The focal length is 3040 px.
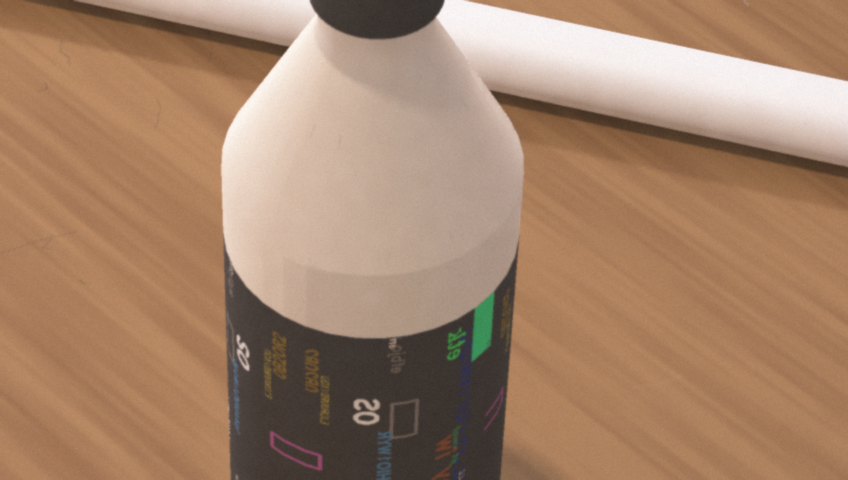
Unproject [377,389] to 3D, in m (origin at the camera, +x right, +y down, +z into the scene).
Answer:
(-0.011, 0.035, 0.706)

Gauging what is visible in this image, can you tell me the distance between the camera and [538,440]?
0.841m

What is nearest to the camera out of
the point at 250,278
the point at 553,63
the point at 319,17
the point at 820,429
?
the point at 319,17

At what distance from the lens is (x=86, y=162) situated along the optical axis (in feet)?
2.973

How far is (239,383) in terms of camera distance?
0.735 m

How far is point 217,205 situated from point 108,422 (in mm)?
86

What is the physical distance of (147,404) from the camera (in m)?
0.846

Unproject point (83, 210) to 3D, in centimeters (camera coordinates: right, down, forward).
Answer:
(-10.0, -0.9, 89.3)

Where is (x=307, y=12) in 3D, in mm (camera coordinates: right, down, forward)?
(-35, -69, 921)

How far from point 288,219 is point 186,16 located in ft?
0.875

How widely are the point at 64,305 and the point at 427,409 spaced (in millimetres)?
185

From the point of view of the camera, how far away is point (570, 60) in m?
0.908

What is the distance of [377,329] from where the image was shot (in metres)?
0.690

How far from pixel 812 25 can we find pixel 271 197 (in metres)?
0.322

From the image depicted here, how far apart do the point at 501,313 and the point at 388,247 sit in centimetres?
5.1

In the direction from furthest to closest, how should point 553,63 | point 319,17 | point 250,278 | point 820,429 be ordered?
1. point 553,63
2. point 820,429
3. point 250,278
4. point 319,17

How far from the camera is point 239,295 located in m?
0.709

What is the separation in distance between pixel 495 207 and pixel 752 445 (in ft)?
0.607

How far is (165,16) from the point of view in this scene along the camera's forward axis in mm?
936

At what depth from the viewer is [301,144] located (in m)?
0.671

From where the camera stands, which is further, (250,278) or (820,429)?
(820,429)

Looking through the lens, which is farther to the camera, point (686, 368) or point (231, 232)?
point (686, 368)
